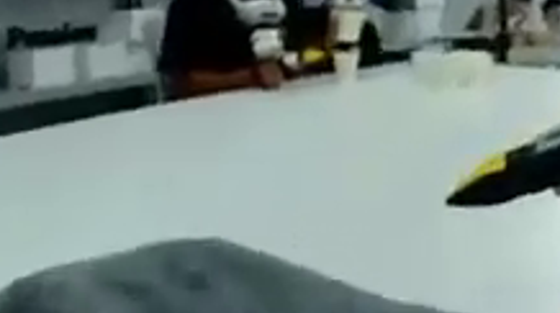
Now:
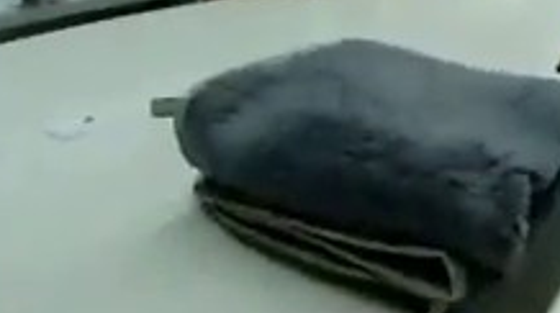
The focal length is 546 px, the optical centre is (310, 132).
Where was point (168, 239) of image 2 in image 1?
out of view
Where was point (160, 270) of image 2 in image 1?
out of view
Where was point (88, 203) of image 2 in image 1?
out of view
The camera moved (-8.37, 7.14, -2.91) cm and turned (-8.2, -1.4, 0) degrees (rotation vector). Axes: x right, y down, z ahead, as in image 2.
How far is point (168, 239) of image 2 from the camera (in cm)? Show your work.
In image 1: out of view, so can't triangulate
Depth by eye ≈ 25.7 cm
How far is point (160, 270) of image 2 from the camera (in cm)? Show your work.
In image 1: out of view, so can't triangulate
Depth by eye ≈ 23.3 cm
